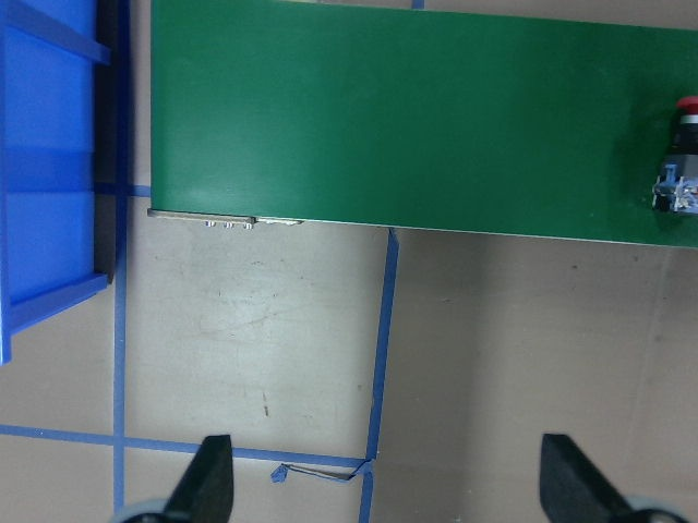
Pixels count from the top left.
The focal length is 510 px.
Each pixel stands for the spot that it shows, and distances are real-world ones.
The Euclidean distance from the spot at pixel (131, 191) to the spot at pixel (303, 122) measures 18.1 cm.
The real-world distance between the spot at pixel (347, 241) and the spot at pixel (677, 46) is approximately 28.2 cm.
Measured from the camera, the farther of the spot at pixel (677, 46) and the spot at pixel (347, 241) is the spot at pixel (347, 241).
The Euclidean distance from the spot at pixel (61, 138) to the spot at pixel (46, 100) measures 3.3 cm.
From where the picture was taken, the spot at pixel (303, 122) is about 36.1 cm away.
